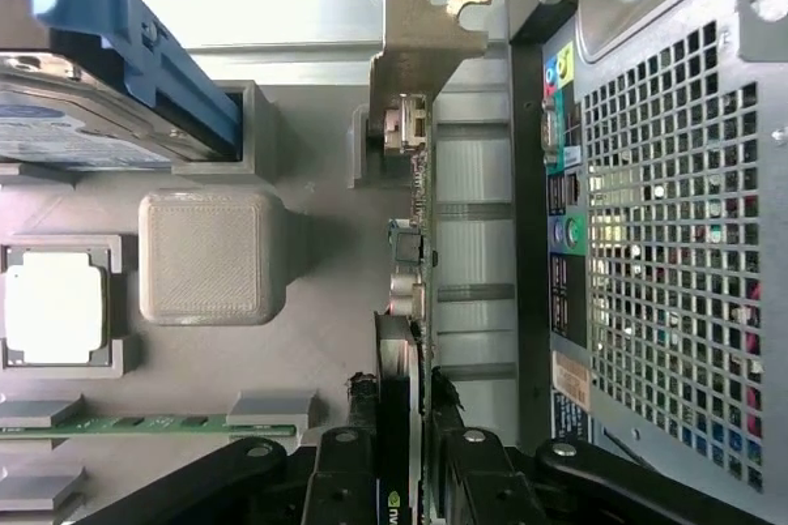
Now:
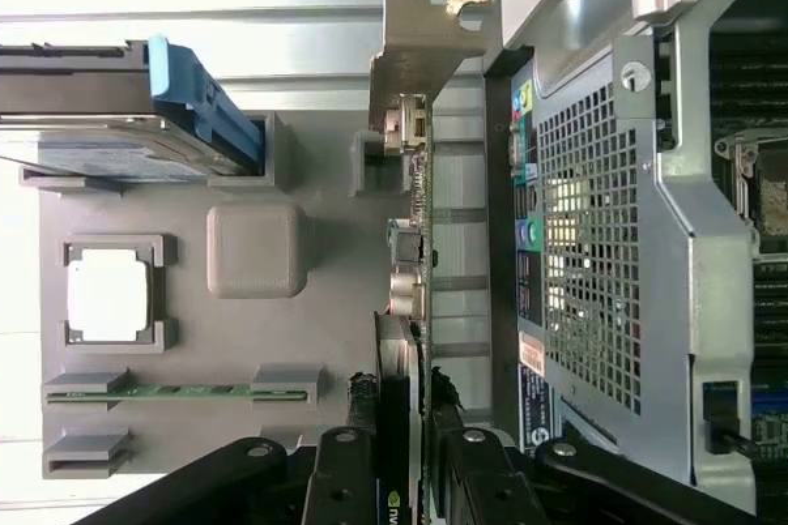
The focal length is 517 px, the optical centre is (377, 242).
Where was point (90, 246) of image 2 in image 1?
[33, 248]
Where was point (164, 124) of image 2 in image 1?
[71, 71]
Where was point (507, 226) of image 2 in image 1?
[538, 224]
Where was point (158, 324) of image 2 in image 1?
[116, 342]
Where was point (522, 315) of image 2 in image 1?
[556, 331]
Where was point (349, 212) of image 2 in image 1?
[347, 207]
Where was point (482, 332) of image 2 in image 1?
[507, 350]
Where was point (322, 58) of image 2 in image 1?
[317, 23]
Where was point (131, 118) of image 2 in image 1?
[15, 57]
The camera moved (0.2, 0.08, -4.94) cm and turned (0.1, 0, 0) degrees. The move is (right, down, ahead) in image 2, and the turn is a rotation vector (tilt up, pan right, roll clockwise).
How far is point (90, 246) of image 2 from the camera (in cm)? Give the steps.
Match in image 1: (33, 248)
Lens distortion: small
Without the rotation = (33, 248) rotated by (-0.1, 0, 0) degrees = (33, 249)
Disparity in x = 33 - 90 = -57 px
Pixels from centre = 33 - 377 = -344 px
Depth = (focal length * move right - pixels from centre * move ahead) / disparity = (517 * 0.2 - (-344) * (-4.94)) / (-57) = (103.4 - 1699.36) / (-57) = -1595.96 / (-57) = 28.0 cm
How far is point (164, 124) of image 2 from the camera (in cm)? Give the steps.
Match in image 1: (71, 71)
Lens distortion: small
Without the rotation = (71, 71) rotated by (-0.1, 0, 0) degrees = (71, 72)
Disparity in x = 71 - 164 = -93 px
Pixels from centre = 71 - 377 = -306 px
Depth = (focal length * move right - pixels from centre * move ahead) / disparity = (517 * 0.2 - (-306) * (-4.94)) / (-93) = (103.4 - 1511.64) / (-93) = -1408.24 / (-93) = 15.1 cm
